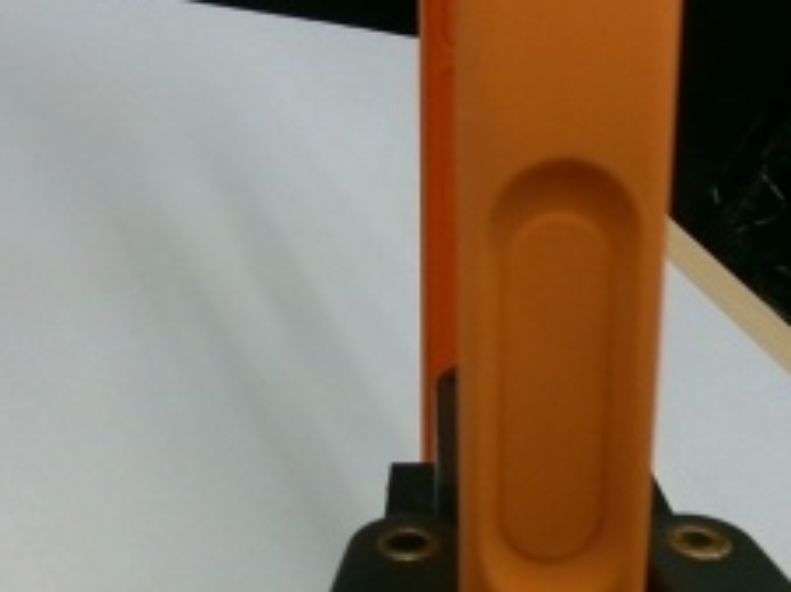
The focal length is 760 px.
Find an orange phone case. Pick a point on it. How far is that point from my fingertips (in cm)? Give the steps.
Where the fingertips would meet: at (506, 421), depth: about 11.2 cm
Orange phone case: at (565, 33), depth: about 4.3 cm
Ahead = object depth - fingertip depth = 4.3 - 11.2 = -6.9 cm
Right of the fingertips: about -0.2 cm
Down from the fingertips: about -2.6 cm
Distance = sqrt(ahead^2 + right^2 + down^2) = sqrt((-6.9)^2 + (-0.2)^2 + (-2.6)^2) = 7.4 cm
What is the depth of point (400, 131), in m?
0.475
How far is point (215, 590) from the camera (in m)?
0.215
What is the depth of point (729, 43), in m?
1.478
